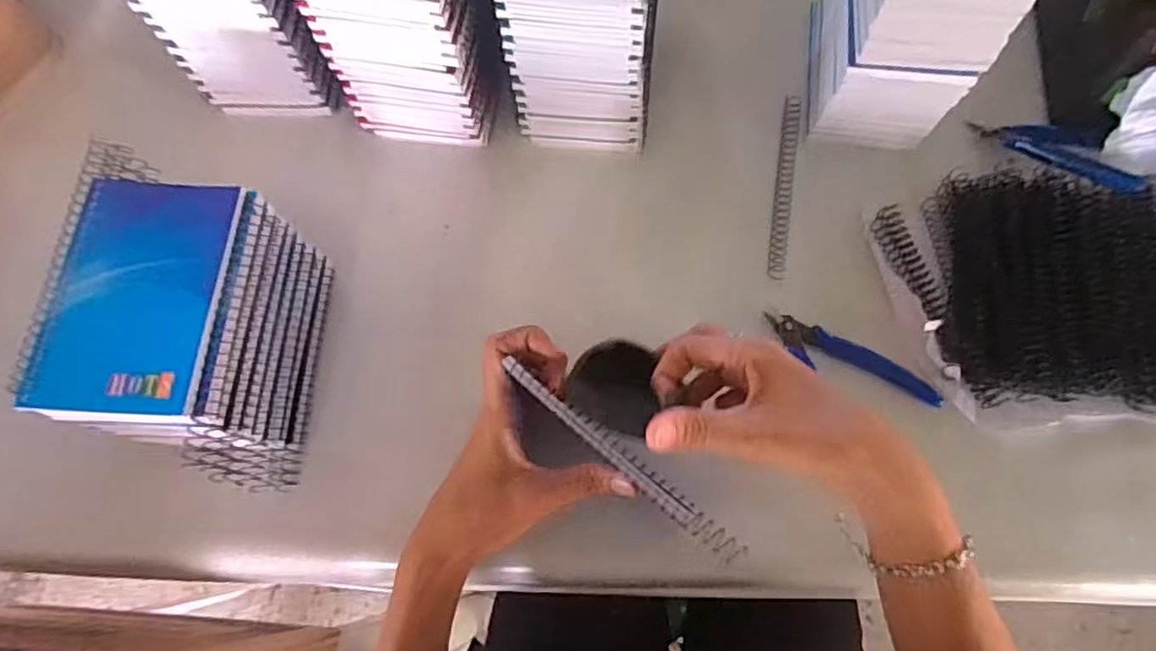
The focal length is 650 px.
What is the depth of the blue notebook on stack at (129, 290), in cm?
34.6
